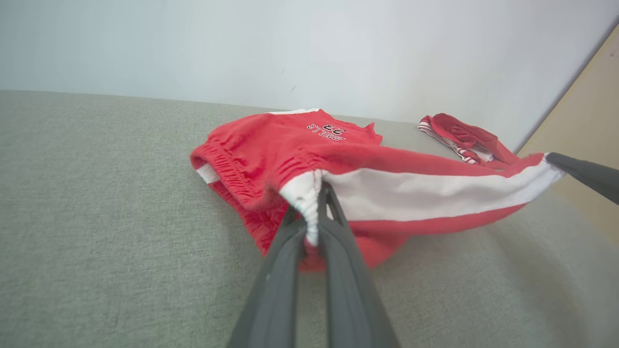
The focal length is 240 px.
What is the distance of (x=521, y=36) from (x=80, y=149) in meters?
1.14

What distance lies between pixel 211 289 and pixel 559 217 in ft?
1.72

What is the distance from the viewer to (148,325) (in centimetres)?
12.8

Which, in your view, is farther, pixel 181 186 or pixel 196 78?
pixel 196 78

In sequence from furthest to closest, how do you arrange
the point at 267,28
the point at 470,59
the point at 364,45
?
1. the point at 470,59
2. the point at 364,45
3. the point at 267,28

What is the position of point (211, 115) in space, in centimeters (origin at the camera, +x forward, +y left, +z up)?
(32.6, 13.5, 7.3)

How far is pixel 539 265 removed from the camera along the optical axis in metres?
0.26

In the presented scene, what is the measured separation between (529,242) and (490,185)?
0.19 meters

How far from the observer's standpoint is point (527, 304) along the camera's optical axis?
0.21 metres

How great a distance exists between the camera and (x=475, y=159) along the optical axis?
422 millimetres

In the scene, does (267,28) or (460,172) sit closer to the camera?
(460,172)

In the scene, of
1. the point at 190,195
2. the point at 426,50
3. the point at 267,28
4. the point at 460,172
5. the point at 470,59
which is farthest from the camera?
the point at 470,59

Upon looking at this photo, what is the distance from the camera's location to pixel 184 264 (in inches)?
6.17

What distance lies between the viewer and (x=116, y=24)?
39.0cm

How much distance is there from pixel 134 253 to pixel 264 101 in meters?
0.47

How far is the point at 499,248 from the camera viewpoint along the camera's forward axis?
0.26 metres

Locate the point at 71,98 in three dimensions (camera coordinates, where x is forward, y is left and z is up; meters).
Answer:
(0.287, 0.306, 0.090)

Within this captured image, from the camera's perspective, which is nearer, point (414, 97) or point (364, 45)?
point (364, 45)

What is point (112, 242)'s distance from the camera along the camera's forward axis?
6.08 inches

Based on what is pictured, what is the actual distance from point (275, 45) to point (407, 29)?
347mm

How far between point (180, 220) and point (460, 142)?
0.49 metres

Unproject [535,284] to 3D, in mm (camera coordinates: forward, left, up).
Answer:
(235, -237, -122)

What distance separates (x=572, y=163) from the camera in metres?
0.21
